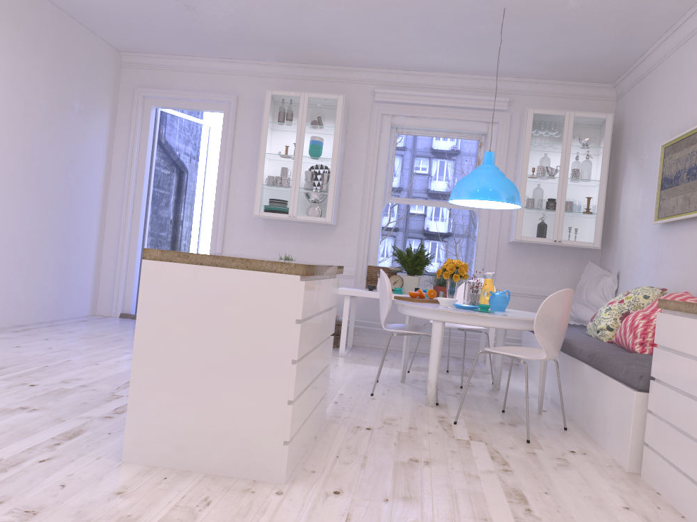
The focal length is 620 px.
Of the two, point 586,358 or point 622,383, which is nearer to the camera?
point 622,383

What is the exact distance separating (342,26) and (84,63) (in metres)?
2.70

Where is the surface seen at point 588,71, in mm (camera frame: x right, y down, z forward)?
(2313, -1831, 6002)

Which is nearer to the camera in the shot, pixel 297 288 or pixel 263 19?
pixel 297 288

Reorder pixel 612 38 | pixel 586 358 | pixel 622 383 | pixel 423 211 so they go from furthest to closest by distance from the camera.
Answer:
pixel 423 211
pixel 612 38
pixel 586 358
pixel 622 383

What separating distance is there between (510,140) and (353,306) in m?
2.37

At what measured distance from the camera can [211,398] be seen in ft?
7.91

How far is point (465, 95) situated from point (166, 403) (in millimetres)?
4957

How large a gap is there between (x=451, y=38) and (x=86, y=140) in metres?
3.79

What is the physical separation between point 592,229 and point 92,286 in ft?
17.2

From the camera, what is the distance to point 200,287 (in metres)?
2.42

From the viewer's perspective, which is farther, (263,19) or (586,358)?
(263,19)

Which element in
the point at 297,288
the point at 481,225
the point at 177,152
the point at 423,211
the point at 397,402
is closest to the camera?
the point at 297,288

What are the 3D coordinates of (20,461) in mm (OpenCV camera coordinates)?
(-1230, 752, 2347)

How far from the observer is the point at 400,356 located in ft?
20.0

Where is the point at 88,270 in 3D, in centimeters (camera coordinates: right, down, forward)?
(-279, 11, 671)

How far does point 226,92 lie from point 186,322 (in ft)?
16.2

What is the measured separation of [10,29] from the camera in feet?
16.9

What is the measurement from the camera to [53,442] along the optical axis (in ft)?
8.52

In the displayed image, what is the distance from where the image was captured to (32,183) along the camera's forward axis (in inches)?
221

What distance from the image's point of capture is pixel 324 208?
6289 millimetres

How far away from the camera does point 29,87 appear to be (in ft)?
17.8

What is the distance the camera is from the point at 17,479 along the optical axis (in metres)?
2.17
